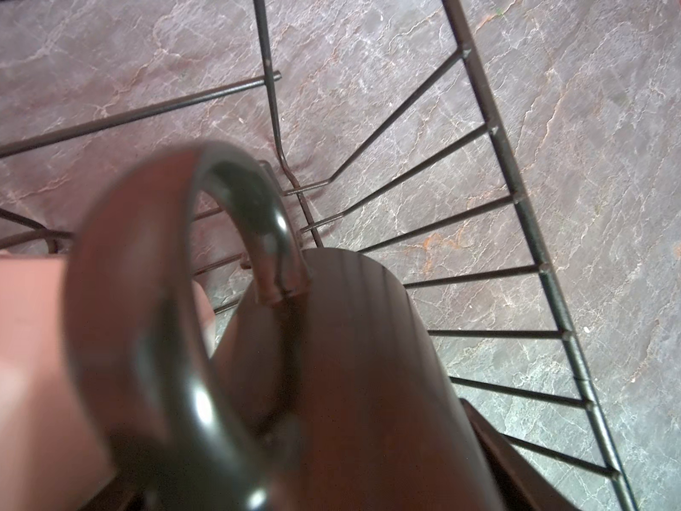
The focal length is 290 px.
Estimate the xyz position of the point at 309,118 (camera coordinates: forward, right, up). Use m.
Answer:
(0.202, -0.023, 0.091)

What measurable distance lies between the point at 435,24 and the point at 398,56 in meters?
0.04

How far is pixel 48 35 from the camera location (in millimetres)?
163

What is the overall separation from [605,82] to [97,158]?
0.41 meters

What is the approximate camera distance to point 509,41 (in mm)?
248

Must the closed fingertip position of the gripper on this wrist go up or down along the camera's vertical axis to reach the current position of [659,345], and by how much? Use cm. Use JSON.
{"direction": "down", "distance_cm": 2.6}

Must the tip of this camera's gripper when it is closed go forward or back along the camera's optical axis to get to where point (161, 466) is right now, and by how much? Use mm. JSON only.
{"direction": "back", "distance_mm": 42}

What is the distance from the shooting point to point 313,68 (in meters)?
0.20

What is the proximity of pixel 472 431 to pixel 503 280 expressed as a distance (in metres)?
0.19

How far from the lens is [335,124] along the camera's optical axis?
8.15 inches

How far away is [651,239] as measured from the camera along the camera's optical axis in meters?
0.28

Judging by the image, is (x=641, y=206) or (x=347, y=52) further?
(x=641, y=206)

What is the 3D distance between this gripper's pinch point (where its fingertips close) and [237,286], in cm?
11.6

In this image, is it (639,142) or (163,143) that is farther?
(639,142)

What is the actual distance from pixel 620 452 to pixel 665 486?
0.06 metres

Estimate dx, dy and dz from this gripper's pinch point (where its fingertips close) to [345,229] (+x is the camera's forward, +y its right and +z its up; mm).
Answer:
(113, 10, 68)

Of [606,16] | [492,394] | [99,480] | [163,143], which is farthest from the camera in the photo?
[606,16]

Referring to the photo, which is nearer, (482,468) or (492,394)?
(482,468)

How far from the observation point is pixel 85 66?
168 millimetres

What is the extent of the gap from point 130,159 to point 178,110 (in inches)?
1.65

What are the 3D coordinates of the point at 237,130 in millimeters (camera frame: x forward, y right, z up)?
(189, -70, 79)

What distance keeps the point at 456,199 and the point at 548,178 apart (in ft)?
0.30

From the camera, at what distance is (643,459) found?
26.8cm

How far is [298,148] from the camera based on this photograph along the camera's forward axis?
7.85 inches

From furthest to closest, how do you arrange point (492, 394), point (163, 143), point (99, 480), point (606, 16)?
point (606, 16) > point (492, 394) > point (163, 143) > point (99, 480)

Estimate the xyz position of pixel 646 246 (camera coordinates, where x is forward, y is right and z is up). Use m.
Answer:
(0.278, 0.278, 0.008)

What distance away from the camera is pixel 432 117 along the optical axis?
0.745ft
